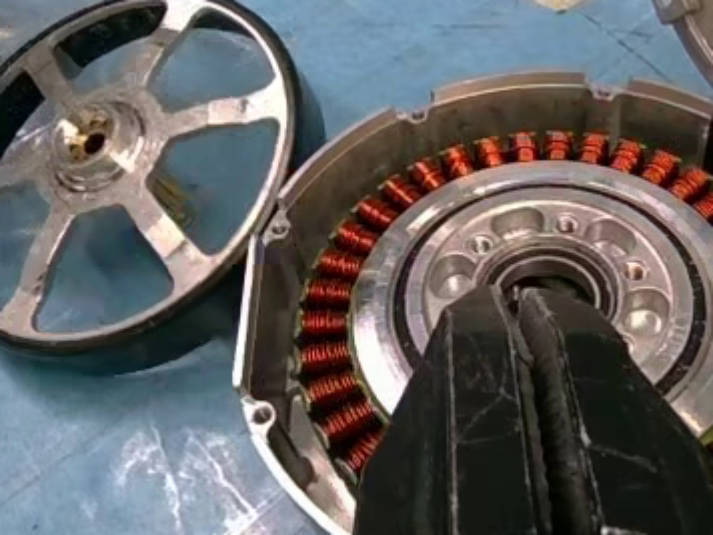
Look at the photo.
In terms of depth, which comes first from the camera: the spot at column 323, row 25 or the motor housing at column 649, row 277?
Closer: the motor housing at column 649, row 277
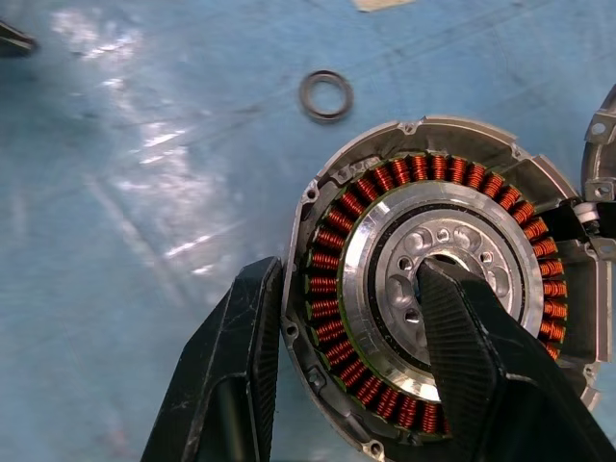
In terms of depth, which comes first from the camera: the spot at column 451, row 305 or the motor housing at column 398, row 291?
Closer: the spot at column 451, row 305
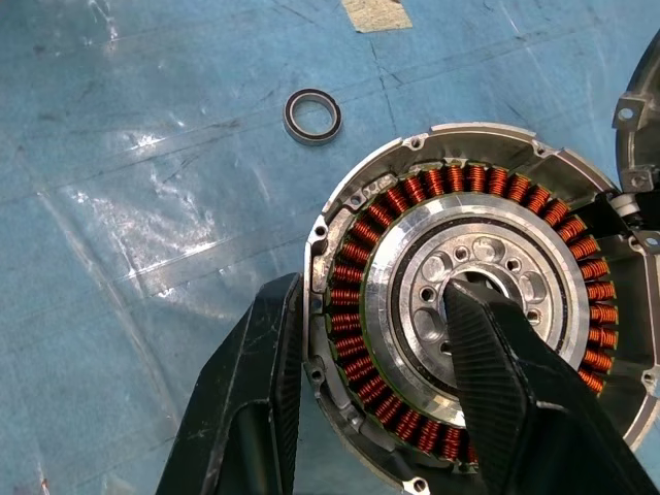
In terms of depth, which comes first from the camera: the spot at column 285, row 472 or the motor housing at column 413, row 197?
Closer: the spot at column 285, row 472
